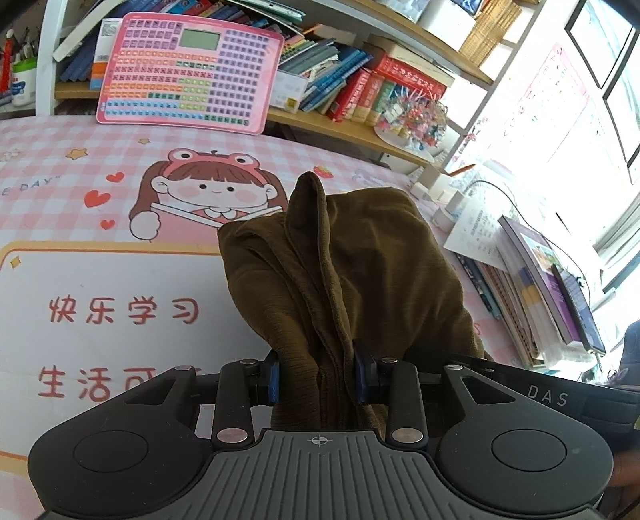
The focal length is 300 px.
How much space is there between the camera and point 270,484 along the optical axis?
46 millimetres

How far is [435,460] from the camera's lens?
5.2 cm

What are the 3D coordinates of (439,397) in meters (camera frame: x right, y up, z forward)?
(0.039, -0.040, 0.088)

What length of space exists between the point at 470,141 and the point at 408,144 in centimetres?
16.3

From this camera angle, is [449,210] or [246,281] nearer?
[246,281]

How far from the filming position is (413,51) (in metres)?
0.506

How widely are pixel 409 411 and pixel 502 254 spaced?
1.451 ft

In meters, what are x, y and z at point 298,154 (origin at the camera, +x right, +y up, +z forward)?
(-0.040, 0.222, 0.510)

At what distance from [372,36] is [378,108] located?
19.8 cm

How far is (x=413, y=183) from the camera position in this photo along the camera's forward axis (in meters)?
0.594

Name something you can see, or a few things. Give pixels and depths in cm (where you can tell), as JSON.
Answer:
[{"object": "brown garment", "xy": [340, 272]}, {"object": "bench", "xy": [100, 280], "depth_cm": 20.7}, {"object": "pink keyboard toy", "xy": [188, 68], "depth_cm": 38.2}]

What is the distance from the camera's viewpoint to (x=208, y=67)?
1.300 ft

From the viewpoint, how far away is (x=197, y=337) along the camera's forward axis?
0.218 meters

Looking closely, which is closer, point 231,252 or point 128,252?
point 231,252

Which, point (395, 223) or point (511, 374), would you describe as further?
point (395, 223)

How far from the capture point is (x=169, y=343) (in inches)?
8.04

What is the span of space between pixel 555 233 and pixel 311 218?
5.153ft

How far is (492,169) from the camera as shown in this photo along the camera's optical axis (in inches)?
41.22
